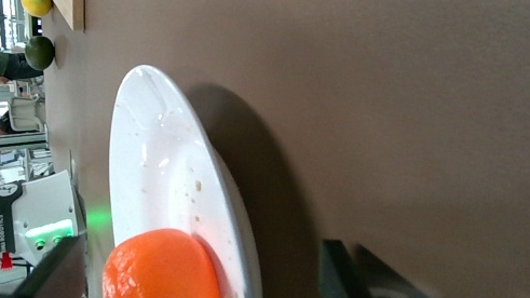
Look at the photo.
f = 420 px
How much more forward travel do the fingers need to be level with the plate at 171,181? roughly 11.5 centimetres
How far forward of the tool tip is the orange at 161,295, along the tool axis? roughly 3.6 centimetres
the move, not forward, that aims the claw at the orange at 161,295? left: 2.4 centimetres, then down: 4.1 centimetres
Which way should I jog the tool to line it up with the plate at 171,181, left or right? left
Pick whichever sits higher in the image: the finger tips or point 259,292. the finger tips
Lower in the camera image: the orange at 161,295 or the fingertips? the orange at 161,295
